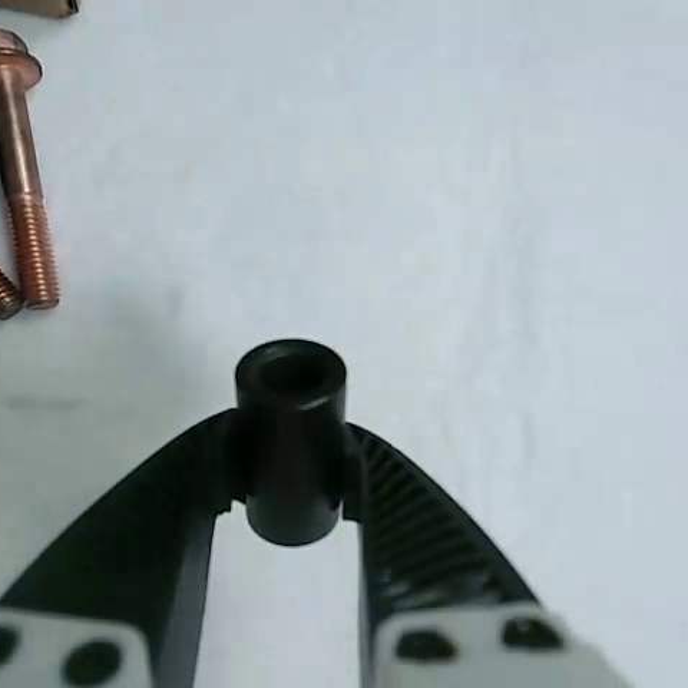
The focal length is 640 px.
I'm about to grab the sleeve. How wide is it, in inches?
Answer:
0.9 in
What does the sleeve measure lengthwise, in inches?
Answer:
1.7 in
